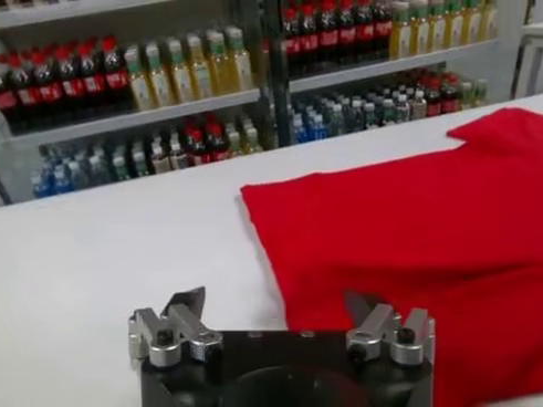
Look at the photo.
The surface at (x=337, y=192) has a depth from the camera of forty-five centimetres.
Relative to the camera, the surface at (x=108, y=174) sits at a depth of one hundred thirty-one centimetres.
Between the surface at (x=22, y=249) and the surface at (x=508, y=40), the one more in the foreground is the surface at (x=22, y=249).
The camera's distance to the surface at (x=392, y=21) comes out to one hundred thirty-eight centimetres.
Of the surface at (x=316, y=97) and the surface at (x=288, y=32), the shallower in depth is the surface at (x=288, y=32).
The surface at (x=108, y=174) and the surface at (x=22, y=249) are ninety-five centimetres apart.
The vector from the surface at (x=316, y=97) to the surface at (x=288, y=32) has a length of thirty-seven centimetres.
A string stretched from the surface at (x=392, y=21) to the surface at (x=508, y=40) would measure forty-seven centimetres.
